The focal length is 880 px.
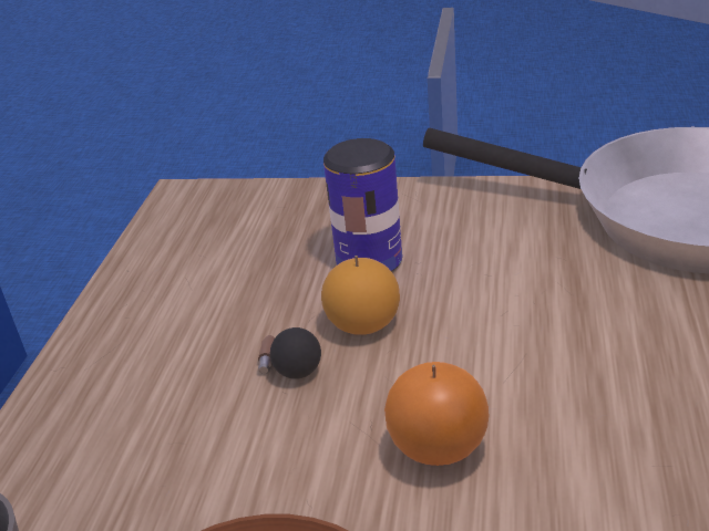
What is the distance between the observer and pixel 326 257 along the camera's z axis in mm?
894

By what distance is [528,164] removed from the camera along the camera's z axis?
0.91 meters

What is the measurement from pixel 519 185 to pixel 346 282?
31.5cm

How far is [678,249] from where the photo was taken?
787 mm

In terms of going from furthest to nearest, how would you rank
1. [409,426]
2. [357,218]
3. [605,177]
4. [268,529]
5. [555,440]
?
[605,177] > [357,218] > [555,440] > [409,426] > [268,529]

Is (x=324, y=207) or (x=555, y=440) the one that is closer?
(x=555, y=440)

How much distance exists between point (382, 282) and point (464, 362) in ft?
0.32

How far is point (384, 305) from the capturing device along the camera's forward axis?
75.0 centimetres

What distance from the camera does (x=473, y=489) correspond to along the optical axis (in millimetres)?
625

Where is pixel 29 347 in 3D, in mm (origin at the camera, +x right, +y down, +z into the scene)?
(-863, 219, 2345)

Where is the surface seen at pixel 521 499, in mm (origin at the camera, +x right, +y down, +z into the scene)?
(116, 163, 613)

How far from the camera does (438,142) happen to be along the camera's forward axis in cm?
93.8

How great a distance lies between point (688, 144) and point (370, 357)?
0.45 m

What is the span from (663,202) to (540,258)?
6.29 inches

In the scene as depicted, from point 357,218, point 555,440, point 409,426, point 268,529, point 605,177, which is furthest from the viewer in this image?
point 605,177

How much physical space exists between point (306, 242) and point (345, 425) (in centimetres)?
27.7

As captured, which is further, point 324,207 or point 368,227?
point 324,207

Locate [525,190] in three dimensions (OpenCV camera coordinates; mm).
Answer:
(187, -82, 967)

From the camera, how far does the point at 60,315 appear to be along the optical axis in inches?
96.64

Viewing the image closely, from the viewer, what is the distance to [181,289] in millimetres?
870

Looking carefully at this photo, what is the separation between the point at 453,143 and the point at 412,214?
0.09 m

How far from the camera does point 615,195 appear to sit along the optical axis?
93.3 centimetres

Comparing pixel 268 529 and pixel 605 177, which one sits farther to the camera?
pixel 605 177
